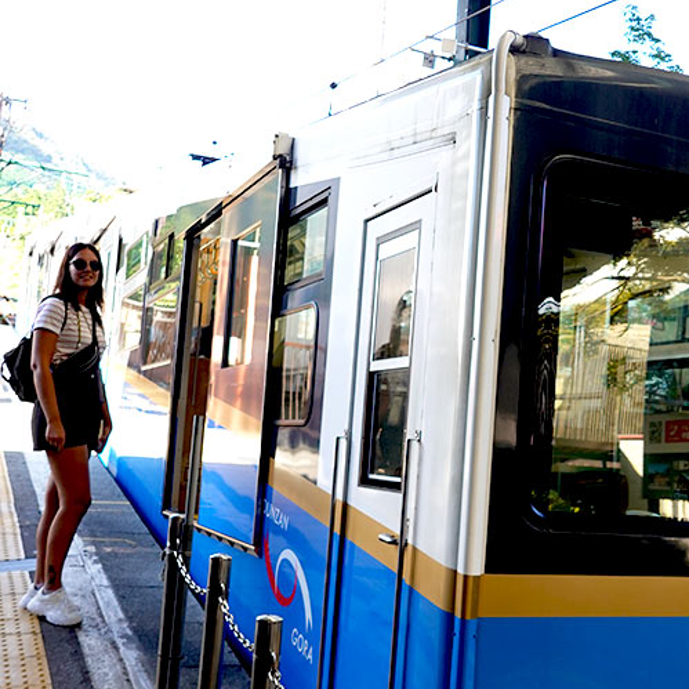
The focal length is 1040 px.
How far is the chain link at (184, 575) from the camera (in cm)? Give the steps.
Opposite edges: (165, 549), (203, 603)
True span: about 24.7 cm
Apparent span = sqrt((203 - 165)^2 + (603 - 549)^2) = 66 px
Distance from the camera = focal length * true span / apparent span = 1040 * 24.7 / 66 = 389.2 cm
